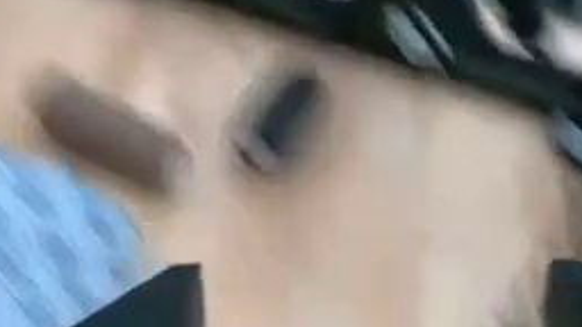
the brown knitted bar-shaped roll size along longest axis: 4 inches
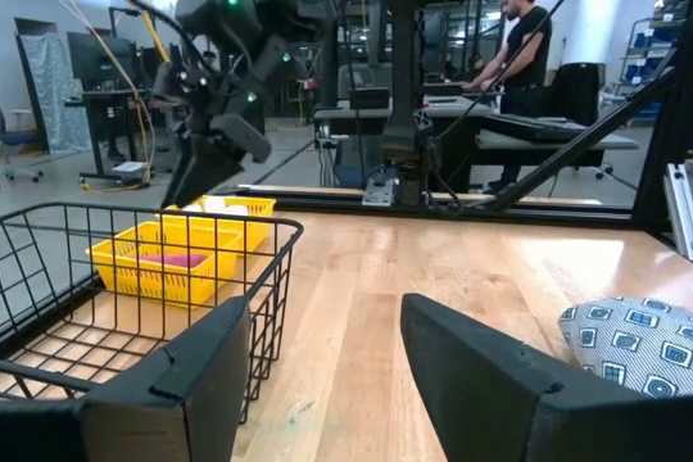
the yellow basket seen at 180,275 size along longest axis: 7 inches
